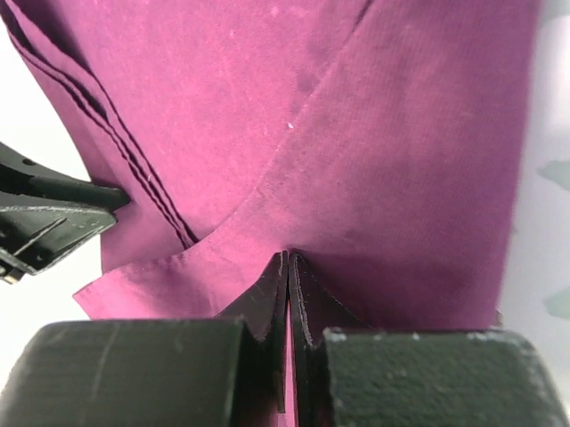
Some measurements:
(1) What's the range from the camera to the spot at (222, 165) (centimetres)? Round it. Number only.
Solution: 16
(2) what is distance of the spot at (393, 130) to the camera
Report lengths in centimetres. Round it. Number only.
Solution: 9
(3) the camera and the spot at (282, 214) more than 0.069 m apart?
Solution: Yes
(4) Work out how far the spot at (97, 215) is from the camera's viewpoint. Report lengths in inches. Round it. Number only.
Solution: 10
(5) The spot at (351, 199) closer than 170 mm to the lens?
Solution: Yes
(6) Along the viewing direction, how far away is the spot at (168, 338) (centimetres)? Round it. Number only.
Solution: 3
